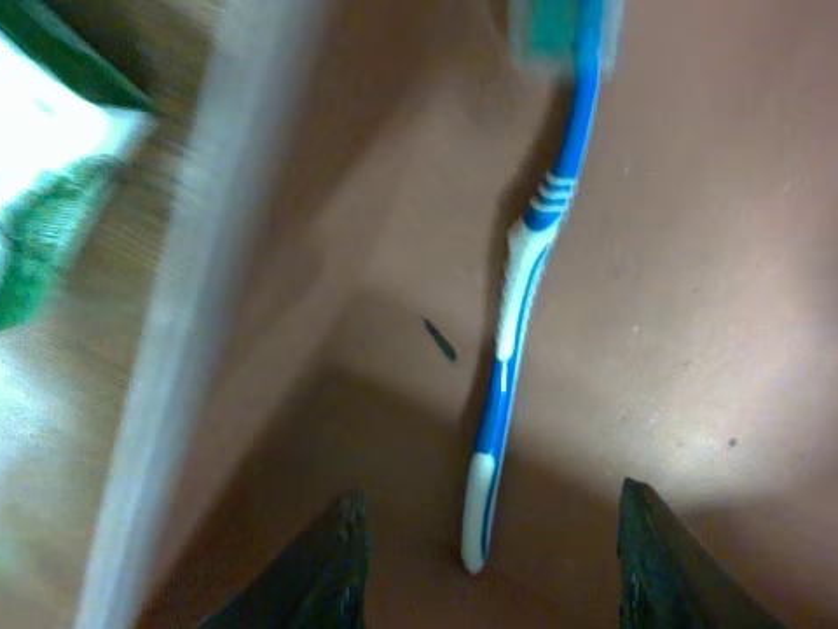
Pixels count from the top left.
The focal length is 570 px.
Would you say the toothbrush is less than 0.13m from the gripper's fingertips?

Yep.

